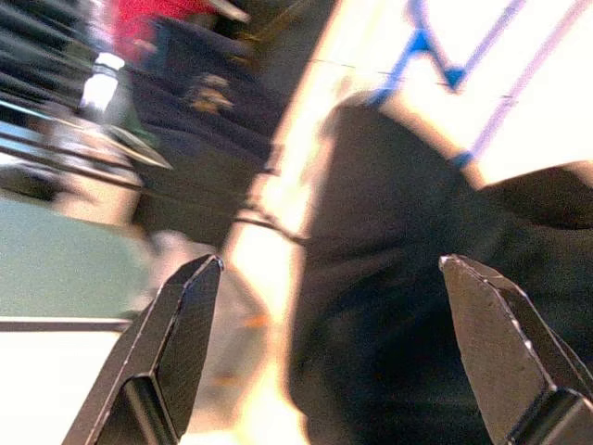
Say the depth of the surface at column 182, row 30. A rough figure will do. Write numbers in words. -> thirty-five inches
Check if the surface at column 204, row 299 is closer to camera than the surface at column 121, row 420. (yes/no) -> no
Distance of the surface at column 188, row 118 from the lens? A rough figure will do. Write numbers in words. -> thirty-six inches
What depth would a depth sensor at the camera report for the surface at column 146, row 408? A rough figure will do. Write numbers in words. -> three inches
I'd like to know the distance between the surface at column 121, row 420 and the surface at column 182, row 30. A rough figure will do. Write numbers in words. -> thirty-nine inches
